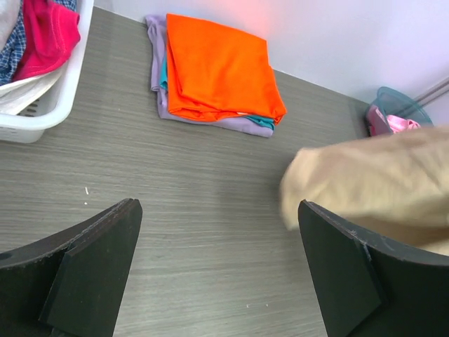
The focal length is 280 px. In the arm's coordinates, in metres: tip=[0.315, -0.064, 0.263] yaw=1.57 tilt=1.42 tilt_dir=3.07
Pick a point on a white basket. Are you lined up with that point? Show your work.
White basket: at (24, 128)
Spot straight below the gripper: (130, 275)
Gap right in the image ~ -0.136 m
Gap up in the image ~ 0.107 m
Image right, in the arm's axes = (cos(yaw), sin(yaw)) = (cos(1.57), sin(1.57)) = (0.001, 1.000)
Image up, in the arm's axes = (-sin(yaw), cos(yaw)) = (-1.000, 0.001)
Move = gap right * image right + gap up * image up = -0.136 * (0.001, 1.000) + 0.107 * (-1.000, 0.001) = (-0.107, -0.136) m
Goal = tip + move = (0.315, -0.064) + (-0.107, -0.136) = (0.208, -0.200) m
Distance to move = sqrt((-0.107)**2 + (-0.136)**2) = 0.173 m
Lined up (within 0.02 m)? 0.173 >= 0.02, so no
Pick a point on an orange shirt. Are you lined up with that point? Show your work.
Orange shirt: at (220, 73)
Spot straight below the gripper: (130, 275)
Gap right in the image ~ 0.094 m
Gap up in the image ~ 0.347 m
Image right, in the arm's axes = (cos(yaw), sin(yaw)) = (cos(1.57), sin(1.57)) = (0.001, 1.000)
Image up, in the arm's axes = (-sin(yaw), cos(yaw)) = (-1.000, 0.001)
Move = gap right * image right + gap up * image up = 0.094 * (0.001, 1.000) + 0.347 * (-1.000, 0.001) = (-0.347, 0.094) m
Goal = tip + move = (0.315, -0.064) + (-0.347, 0.094) = (-0.032, 0.030) m
Distance to move = sqrt((-0.347)**2 + 0.094**2) = 0.360 m
Lined up (within 0.02 m)? 0.360 >= 0.02, so no
